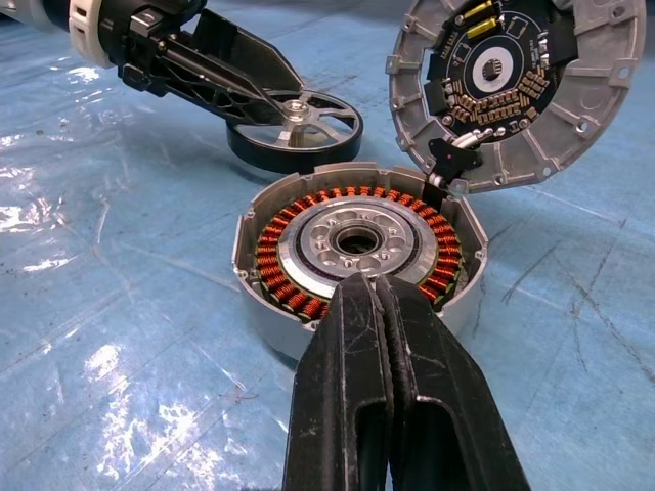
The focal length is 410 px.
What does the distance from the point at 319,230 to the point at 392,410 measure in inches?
4.20

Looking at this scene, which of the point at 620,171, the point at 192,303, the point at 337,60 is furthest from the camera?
the point at 337,60

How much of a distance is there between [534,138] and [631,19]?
1.57 inches

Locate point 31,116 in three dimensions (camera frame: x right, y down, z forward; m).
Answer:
(-0.253, -0.117, 0.345)

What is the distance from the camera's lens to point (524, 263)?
0.586 feet

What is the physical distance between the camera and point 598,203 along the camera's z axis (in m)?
0.205

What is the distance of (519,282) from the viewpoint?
17.0 centimetres

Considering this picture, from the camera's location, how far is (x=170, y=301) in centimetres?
17.7

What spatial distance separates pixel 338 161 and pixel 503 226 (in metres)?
0.095

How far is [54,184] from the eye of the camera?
256 mm

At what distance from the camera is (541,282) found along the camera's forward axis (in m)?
0.169

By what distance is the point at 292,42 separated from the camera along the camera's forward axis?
0.462 m

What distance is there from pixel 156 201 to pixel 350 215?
13.0cm

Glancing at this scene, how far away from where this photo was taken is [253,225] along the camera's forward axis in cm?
16.5

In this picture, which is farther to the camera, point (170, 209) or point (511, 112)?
point (170, 209)

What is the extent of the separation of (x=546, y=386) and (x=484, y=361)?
2.0cm

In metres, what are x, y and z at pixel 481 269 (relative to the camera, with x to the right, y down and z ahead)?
(0.051, 0.006, 0.131)

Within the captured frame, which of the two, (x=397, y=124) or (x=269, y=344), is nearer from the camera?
(x=269, y=344)

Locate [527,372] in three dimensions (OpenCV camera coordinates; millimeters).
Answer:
(71, 43, 140)

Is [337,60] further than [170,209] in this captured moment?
Yes

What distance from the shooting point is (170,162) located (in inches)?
10.56

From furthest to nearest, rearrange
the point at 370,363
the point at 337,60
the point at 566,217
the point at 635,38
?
the point at 337,60 → the point at 566,217 → the point at 635,38 → the point at 370,363

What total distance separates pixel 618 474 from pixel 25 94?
0.508m
